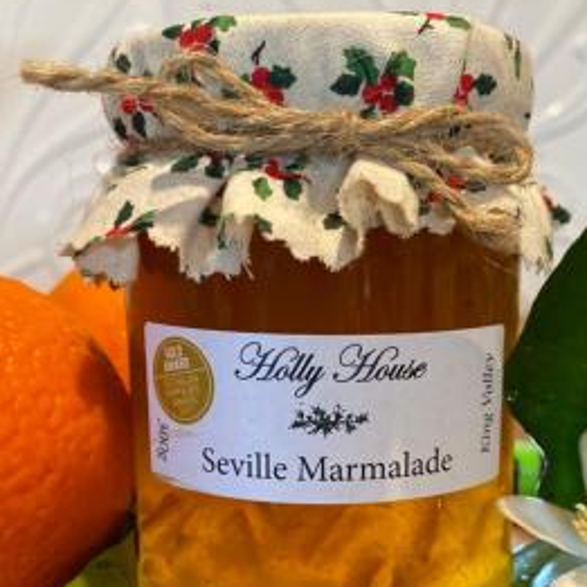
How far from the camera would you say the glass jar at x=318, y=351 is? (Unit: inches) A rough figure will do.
around 10 inches

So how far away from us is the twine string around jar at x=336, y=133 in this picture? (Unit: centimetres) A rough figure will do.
around 25 centimetres

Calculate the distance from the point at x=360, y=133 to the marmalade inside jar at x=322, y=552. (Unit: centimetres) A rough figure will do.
around 7 centimetres

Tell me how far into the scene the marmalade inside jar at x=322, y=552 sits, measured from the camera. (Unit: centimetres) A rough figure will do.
around 27 centimetres

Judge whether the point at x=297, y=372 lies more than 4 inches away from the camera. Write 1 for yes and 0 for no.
1

